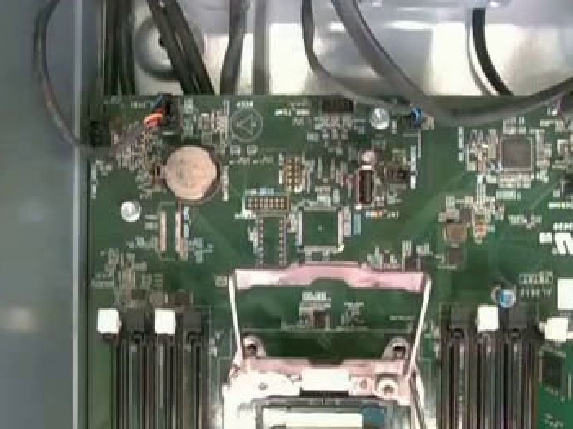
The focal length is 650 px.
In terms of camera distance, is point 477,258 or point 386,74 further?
point 477,258

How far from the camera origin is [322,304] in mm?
245

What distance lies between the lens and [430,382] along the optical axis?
242mm

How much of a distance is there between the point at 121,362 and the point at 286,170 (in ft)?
0.313

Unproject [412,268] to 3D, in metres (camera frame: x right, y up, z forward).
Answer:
(0.048, -0.021, 0.247)

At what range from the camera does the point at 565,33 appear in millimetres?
257

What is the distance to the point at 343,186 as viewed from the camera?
24.6cm

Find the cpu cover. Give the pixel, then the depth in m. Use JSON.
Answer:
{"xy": [320, 274], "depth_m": 0.243}

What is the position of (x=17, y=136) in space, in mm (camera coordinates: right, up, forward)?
(-81, 24, 196)

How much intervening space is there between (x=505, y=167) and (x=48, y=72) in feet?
0.548

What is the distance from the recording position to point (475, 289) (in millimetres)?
242

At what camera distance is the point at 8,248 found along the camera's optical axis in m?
0.192

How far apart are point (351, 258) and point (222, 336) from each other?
0.188 feet

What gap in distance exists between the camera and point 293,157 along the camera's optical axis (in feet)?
0.808

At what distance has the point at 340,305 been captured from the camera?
0.802ft

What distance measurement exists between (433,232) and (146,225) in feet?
0.358

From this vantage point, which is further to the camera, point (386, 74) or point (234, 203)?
point (234, 203)

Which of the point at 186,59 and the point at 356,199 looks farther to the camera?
the point at 186,59
